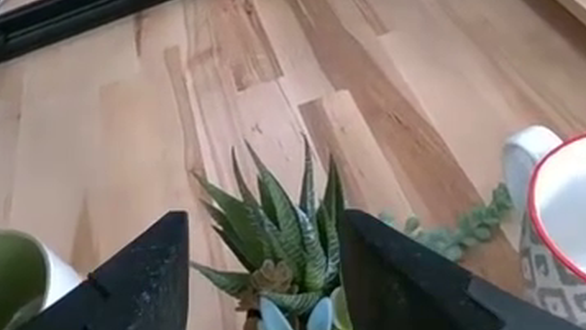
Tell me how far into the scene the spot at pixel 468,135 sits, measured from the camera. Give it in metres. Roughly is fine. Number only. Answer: 0.40
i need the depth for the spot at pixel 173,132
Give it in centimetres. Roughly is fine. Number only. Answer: 46
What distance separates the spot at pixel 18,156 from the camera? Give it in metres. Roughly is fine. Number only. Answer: 0.47
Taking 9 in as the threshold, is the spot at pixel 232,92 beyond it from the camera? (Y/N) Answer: Y
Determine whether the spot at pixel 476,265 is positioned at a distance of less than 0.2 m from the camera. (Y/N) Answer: N
